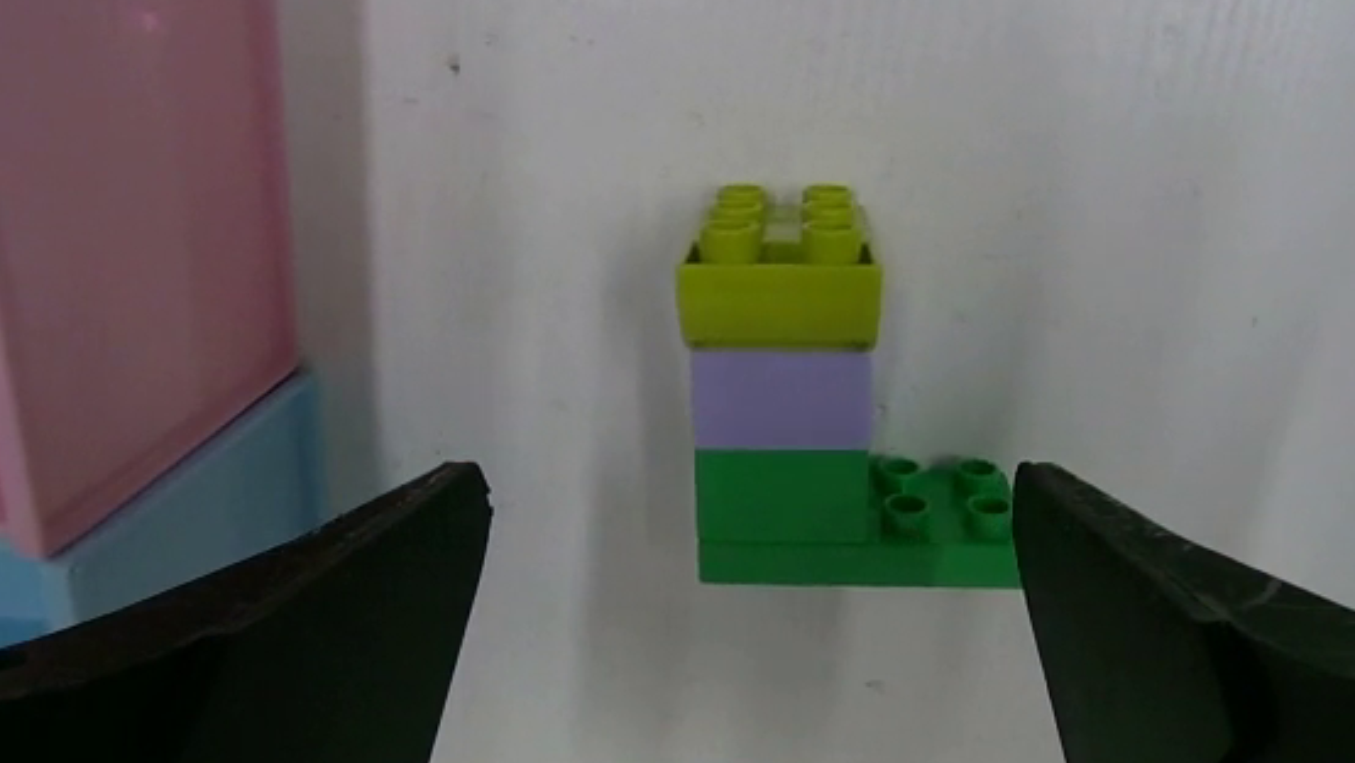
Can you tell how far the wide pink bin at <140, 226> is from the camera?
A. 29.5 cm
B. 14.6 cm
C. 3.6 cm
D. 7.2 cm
B
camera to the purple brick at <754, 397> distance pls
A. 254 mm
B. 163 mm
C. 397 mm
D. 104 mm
B
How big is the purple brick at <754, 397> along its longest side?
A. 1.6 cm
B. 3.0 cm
B
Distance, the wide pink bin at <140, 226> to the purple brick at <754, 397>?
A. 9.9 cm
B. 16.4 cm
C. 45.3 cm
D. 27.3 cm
A
